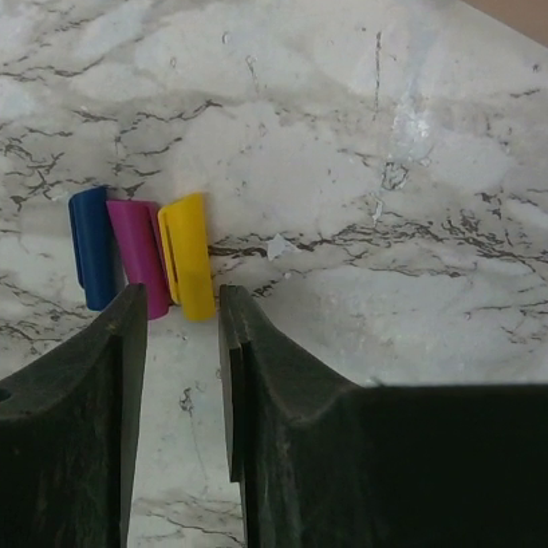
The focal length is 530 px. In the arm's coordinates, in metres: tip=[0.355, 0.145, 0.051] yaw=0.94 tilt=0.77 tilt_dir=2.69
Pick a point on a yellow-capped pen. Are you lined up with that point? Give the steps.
Yellow-capped pen: pixel (182, 219)
Where the gripper would land if lowered vertically: (197, 275)
Error right in the picture ≈ -0.004 m
Error up in the picture ≈ 0.018 m
Picture right, in the arm's axes = (cos(yaw), sin(yaw)) = (cos(0.94), sin(0.94)) = (0.590, 0.808)
Picture up, in the arm's axes = (-sin(yaw), cos(yaw)) = (-0.808, 0.590)
Move = error right × picture right + error up × picture up = -0.004 × (0.590, 0.808) + 0.018 × (-0.808, 0.590) = (-0.017, 0.007) m
New position = tip + move = (0.355, 0.145) + (-0.017, 0.007) = (0.338, 0.152) m
Distance to move = √((-0.017)² + 0.007²) = 0.018 m
Lined up (within 0.02 m)? 0.018 < 0.02, so yes
